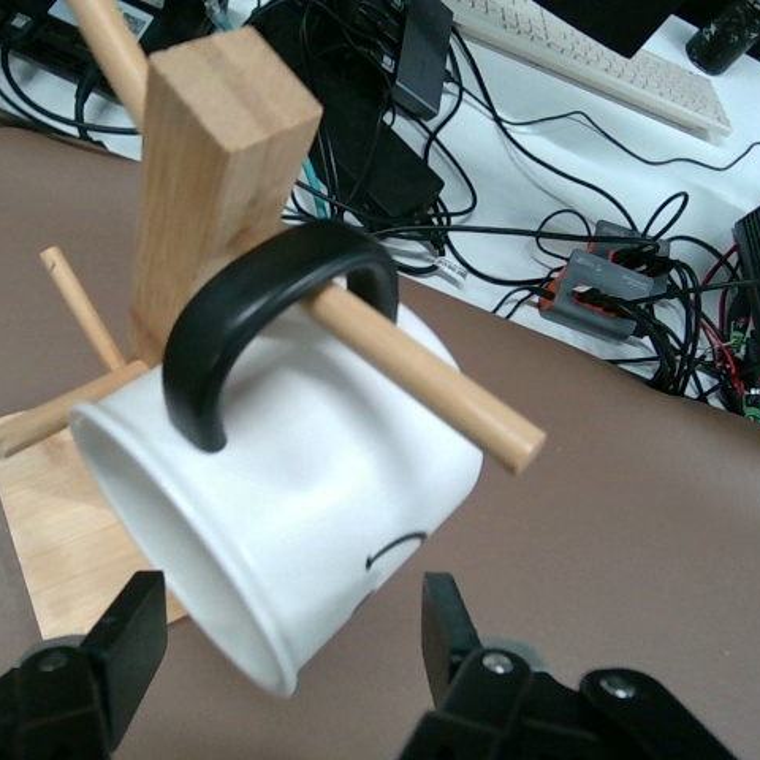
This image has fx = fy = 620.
the 3d offset from hand to the cup at (271, 531) in hand frame
Answer in a sentence.
Answer:
The three-part move needed to put the fingertips on the cup at (271, 531) is 0.3 cm left, 3.2 cm up and 2.5 cm back.
how far is the black loop handle off the gripper line vertically in the hand cam
Answer in a sentence.
Answer:
The tool-frame vertical offset from the gripper line to the black loop handle comes out to 8.9 cm up.
